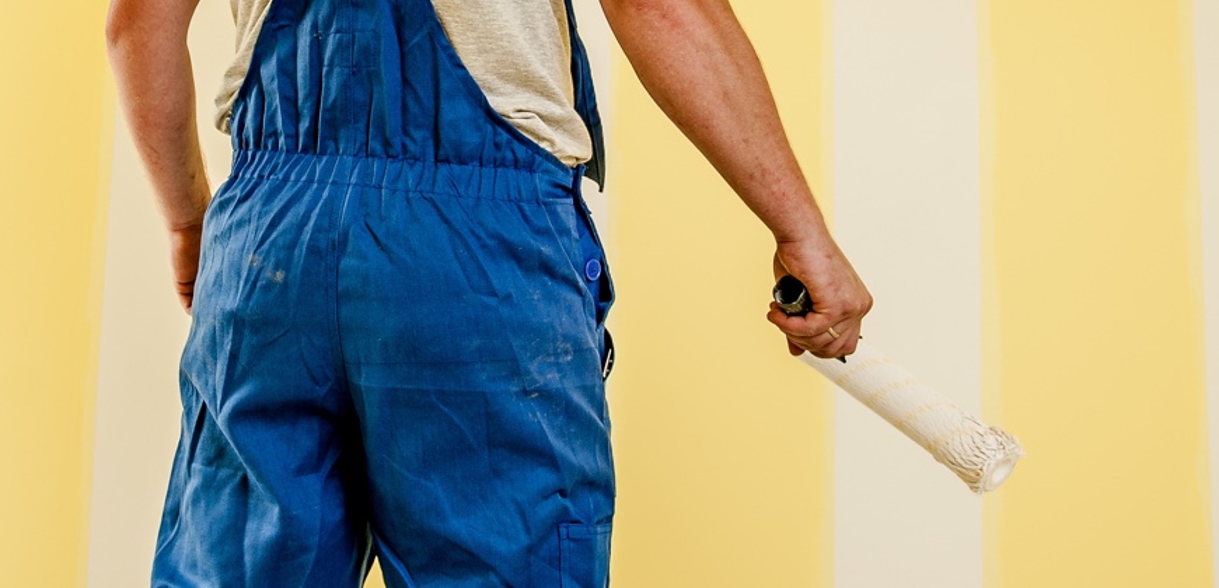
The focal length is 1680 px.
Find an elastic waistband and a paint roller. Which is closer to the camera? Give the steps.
Elastic waistband: pixel (411, 175), depth ≈ 159.8 cm
Paint roller: pixel (914, 405), depth ≈ 196.3 cm
Depths: 159.8 < 196.3
Answer: elastic waistband
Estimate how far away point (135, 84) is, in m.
1.73
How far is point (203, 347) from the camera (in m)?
1.66
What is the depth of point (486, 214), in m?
1.59
